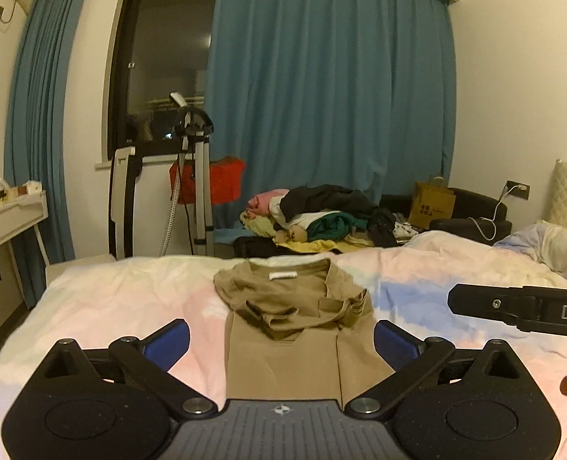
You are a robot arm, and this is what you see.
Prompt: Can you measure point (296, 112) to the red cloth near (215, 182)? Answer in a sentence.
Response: That's roughly 2.2 ft.

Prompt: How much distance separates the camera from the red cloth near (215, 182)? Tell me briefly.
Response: Depth: 4.1 ft.

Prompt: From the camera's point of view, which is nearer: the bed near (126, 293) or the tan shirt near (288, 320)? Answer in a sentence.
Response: The tan shirt is nearer.

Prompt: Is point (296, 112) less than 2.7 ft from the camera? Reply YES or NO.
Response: NO

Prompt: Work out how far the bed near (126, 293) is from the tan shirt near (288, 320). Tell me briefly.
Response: Best guess: 1.0 ft.

